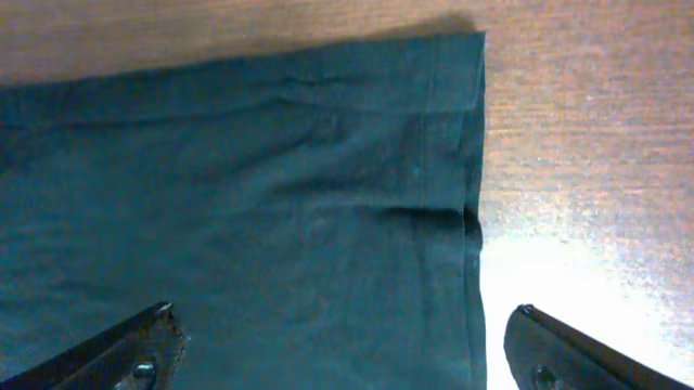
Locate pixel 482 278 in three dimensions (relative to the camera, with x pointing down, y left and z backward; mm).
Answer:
(47, -77, -195)

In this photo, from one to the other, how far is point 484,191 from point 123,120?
0.215m

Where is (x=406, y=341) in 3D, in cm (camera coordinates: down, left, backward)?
(8.8, -3.7, -21.0)

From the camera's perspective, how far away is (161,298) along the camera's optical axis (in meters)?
0.232

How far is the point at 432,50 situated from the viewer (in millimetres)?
178

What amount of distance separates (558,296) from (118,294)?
274mm

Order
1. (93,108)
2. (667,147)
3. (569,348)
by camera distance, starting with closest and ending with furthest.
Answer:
1. (569,348)
2. (667,147)
3. (93,108)

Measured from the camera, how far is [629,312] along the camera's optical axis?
7.31 inches

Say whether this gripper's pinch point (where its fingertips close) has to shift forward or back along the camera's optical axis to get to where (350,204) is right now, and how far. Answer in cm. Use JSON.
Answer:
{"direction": "forward", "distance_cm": 10.5}

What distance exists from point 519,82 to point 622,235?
9.5 cm

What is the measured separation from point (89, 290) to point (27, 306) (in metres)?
0.056

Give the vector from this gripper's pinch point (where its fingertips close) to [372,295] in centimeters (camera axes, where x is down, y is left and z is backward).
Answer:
(2.5, -1.7, -11.3)

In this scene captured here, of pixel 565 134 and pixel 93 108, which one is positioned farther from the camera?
pixel 93 108

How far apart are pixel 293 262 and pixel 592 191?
0.547 feet

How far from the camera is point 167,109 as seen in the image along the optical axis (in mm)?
207

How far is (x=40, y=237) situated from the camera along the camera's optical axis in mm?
238

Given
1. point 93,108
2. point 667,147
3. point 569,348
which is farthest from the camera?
point 93,108

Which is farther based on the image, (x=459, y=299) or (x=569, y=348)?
(x=459, y=299)

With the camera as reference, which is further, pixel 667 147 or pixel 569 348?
pixel 667 147

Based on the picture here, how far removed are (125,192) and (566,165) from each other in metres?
0.256

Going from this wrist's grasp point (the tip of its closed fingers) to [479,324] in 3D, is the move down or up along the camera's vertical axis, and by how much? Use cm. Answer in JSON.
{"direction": "down", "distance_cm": 4.0}

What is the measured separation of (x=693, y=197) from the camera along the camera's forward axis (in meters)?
0.172

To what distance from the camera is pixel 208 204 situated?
0.214m

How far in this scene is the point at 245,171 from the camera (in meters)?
0.206

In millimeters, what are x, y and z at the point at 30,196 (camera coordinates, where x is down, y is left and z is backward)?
(2, 210, -233)

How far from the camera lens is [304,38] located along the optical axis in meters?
0.187

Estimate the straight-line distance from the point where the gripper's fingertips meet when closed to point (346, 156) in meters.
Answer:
0.114
